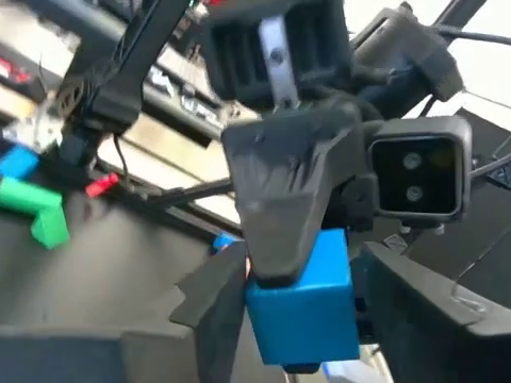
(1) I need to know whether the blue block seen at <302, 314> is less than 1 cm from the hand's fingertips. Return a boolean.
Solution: false
